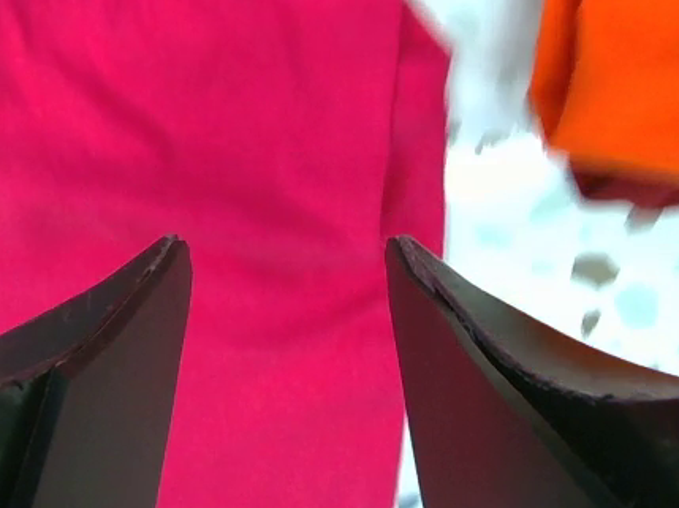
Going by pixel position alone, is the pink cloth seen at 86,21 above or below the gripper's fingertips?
Above.
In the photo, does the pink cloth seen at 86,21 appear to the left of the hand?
Yes.
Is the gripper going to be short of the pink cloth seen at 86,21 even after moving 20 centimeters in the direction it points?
No.
